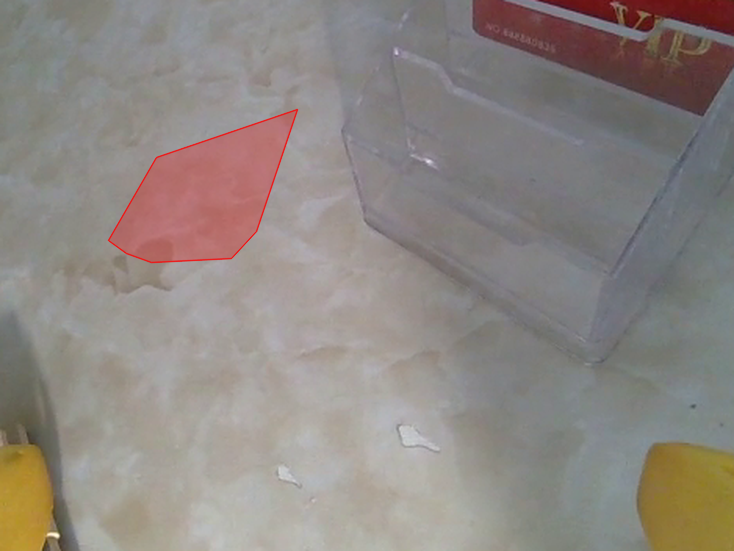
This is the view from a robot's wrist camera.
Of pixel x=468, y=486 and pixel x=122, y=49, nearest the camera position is pixel x=468, y=486.
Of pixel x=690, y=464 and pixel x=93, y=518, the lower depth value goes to pixel x=690, y=464.
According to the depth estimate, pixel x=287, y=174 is 28 centimeters from the camera.
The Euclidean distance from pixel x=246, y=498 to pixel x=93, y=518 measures 8 centimeters.
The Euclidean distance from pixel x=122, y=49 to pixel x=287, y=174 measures 17 centimeters.
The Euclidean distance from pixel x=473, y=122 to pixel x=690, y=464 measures 18 centimeters.
